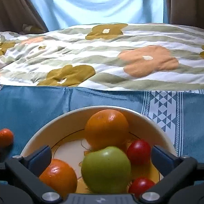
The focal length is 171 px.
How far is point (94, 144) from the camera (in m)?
0.22
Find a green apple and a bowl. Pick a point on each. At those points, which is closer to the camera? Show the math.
Green apple: at (106, 168), depth ≈ 16.1 cm
Bowl: at (153, 126), depth ≈ 21.2 cm
Compare the depths: 16.1 < 21.2
Closer: green apple
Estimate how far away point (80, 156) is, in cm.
23.2
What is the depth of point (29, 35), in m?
1.37
